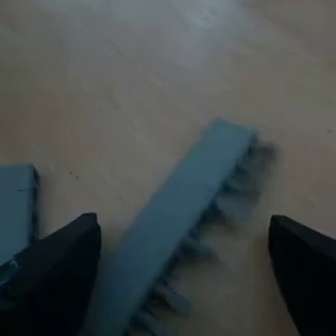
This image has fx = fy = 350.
[request] What is the distance between the camera and the grey bit holder @ (175, 227)?
[reply] roughly 4 in
[request] What depth would a depth sensor at the camera report for the point at (196, 157)?
[reply] roughly 5 in
[request] What's the distance to the point at (309, 175) from the camera position?
[reply] roughly 5 in
[request] Say whether the point at (81, 246) sits closer to the lens than the point at (197, 301) does. (Y/N)
[reply] Y
[request] Can you measure the point at (197, 301) to the point at (57, 213)?
[reply] roughly 2 in
[request] The point at (169, 243) and the point at (74, 28): which is further from the camera?
[reply] the point at (74, 28)
[request] How far is the point at (57, 213) from me, looking through this camera?
[reply] roughly 5 in
